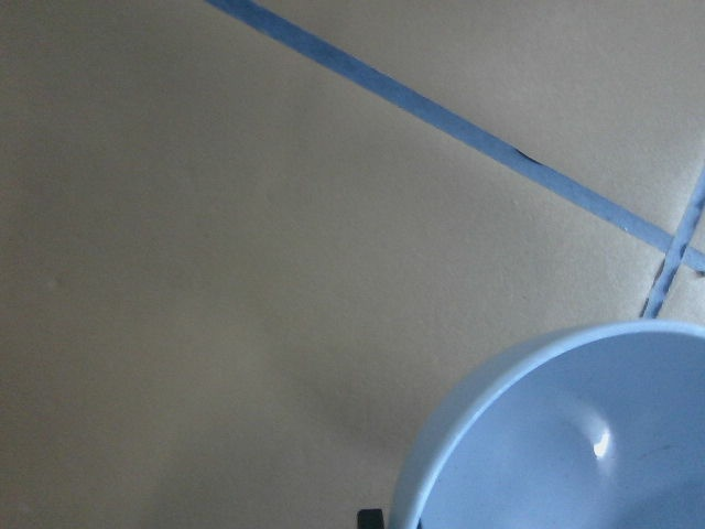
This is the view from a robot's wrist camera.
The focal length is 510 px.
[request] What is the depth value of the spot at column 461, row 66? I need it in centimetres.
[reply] 23.5 cm
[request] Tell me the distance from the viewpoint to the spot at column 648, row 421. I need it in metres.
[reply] 0.190 m
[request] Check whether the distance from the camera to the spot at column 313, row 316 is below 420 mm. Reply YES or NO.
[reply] YES
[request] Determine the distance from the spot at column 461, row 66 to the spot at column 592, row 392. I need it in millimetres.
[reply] 151 mm
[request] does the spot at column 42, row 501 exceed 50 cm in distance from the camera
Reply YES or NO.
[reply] NO
